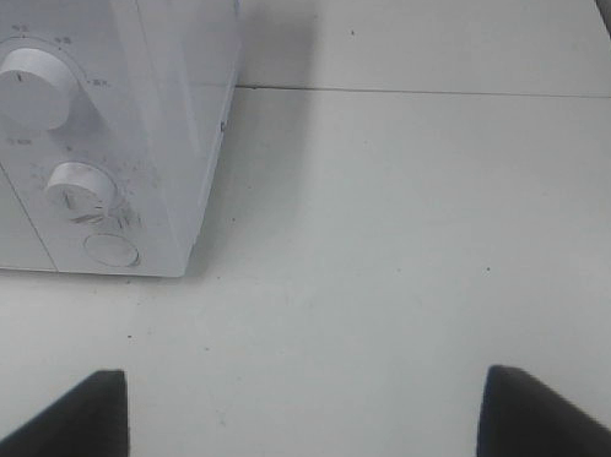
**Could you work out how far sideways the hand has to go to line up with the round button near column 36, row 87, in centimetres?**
I'd say 12.3 cm to the left.

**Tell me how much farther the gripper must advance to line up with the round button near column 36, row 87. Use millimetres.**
Roughly 204 mm.

